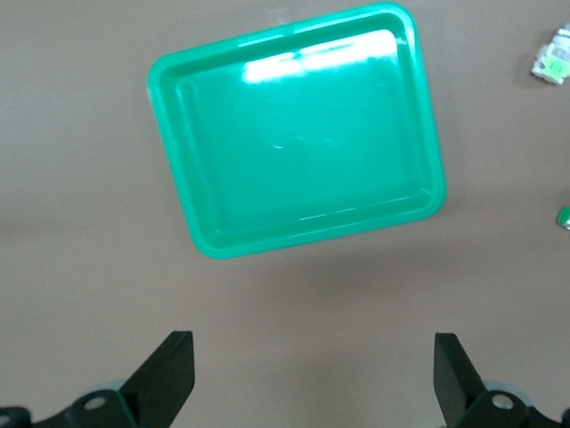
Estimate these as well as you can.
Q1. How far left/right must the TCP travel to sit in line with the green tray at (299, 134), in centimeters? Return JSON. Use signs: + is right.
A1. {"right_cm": -4.5}

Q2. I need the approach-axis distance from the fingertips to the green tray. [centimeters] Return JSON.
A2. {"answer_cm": 37.9}

